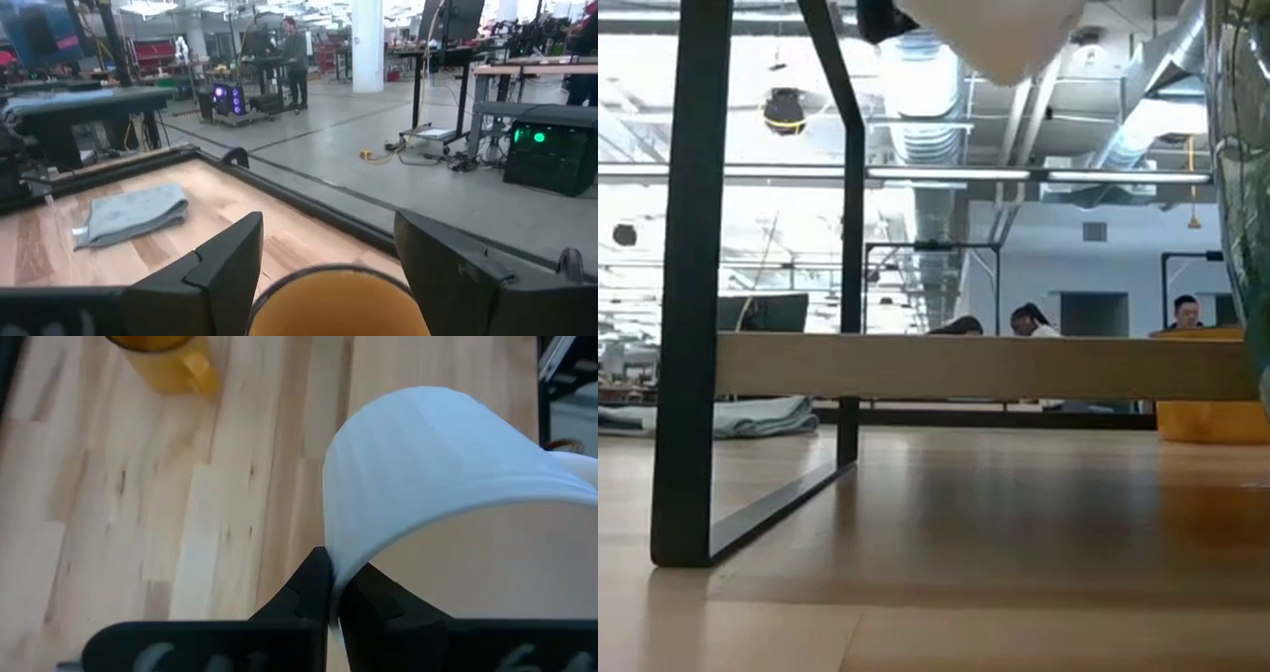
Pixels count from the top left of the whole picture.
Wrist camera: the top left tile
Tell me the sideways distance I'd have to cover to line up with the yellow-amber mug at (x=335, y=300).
From here, 1.5 cm to the right.
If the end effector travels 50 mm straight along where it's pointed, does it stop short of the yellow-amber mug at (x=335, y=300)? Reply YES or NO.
YES
